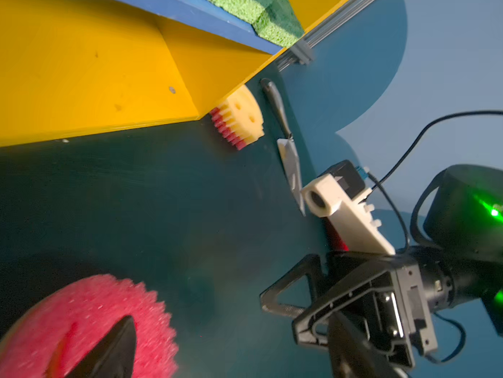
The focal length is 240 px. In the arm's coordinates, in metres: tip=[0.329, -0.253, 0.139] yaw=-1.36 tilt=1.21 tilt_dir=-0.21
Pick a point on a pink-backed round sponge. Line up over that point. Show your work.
Pink-backed round sponge: at (74, 317)
Going straight down, the gripper lands at: (90, 336)
Error right in the image ≈ -0.027 m
Error up in the image ≈ 0.007 m
Image right, in the arm's axes = (cos(yaw), sin(yaw)) = (cos(-1.36), sin(-1.36)) = (0.209, -0.978)
Image up, in the arm's axes = (-sin(yaw), cos(yaw)) = (0.978, 0.209)
Move = error right × image right + error up × image up = -0.027 × (0.209, -0.978) + 0.007 × (0.978, 0.209) = (0.001, 0.028) m
Target = tip + move = (0.329, -0.253) + (0.001, 0.028) = (0.330, -0.225) m
Length of the move = √(0.001² + 0.028²) = 0.028 m
Lined up before moving (within 0.02 m)? 0.028 ≥ 0.02, so no
